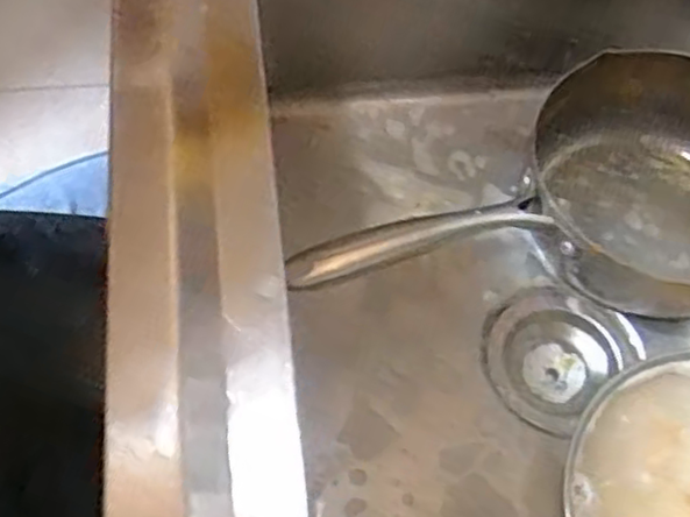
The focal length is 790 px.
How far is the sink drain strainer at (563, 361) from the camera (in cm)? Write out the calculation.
Endpoints: (620, 314), (519, 419)
Real span ≈ 10.9 cm
Span in the image = √((620 − 519)² + (419 − 314)²) = 146 px
Depth = focal length × real span / span in the image = 790 × 10.9 / 146 = 59.0 cm
